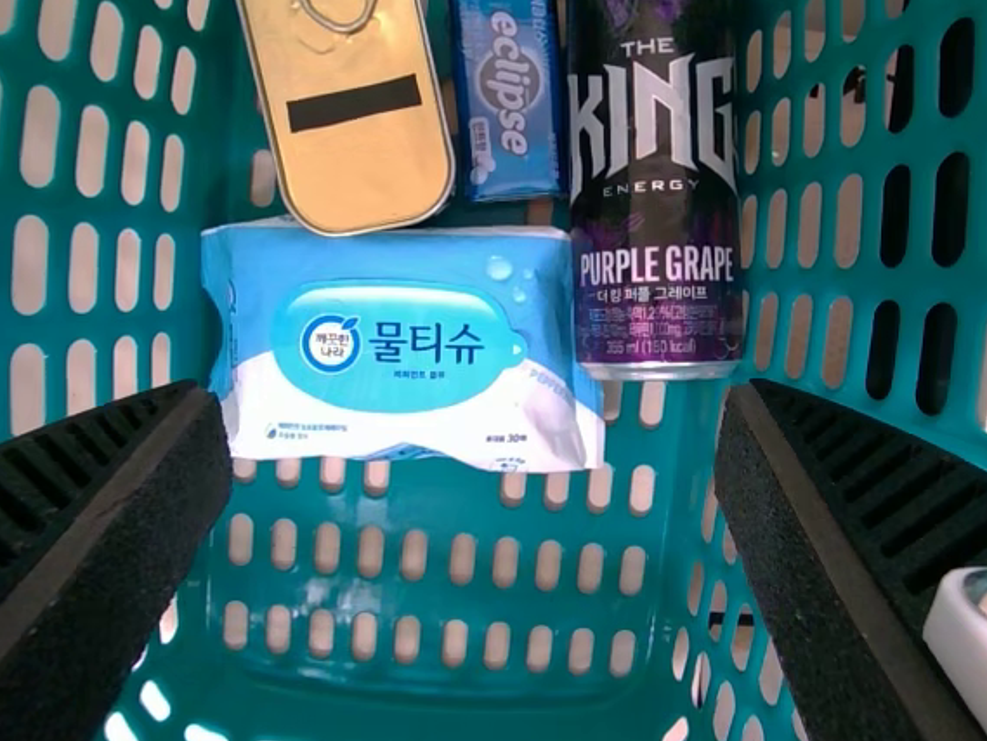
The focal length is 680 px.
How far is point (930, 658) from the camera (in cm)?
6.4
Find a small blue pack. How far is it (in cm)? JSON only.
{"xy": [503, 21], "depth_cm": 24.1}
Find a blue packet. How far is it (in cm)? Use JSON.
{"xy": [418, 342], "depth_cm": 22.7}
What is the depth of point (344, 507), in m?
0.28
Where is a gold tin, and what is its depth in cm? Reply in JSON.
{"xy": [330, 2], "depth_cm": 21.4}
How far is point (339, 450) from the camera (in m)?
0.23
